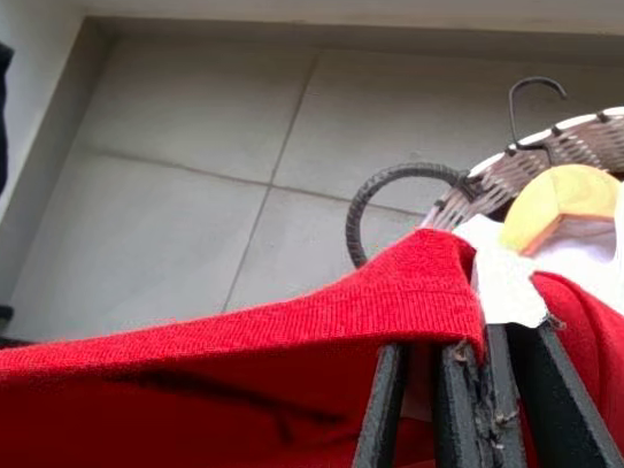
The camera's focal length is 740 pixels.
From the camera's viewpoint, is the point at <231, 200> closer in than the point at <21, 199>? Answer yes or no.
yes
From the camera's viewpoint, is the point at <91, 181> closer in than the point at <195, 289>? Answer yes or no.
no
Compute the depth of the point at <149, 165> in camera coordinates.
1.50m
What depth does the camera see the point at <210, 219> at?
1.35m
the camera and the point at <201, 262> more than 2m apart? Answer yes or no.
no
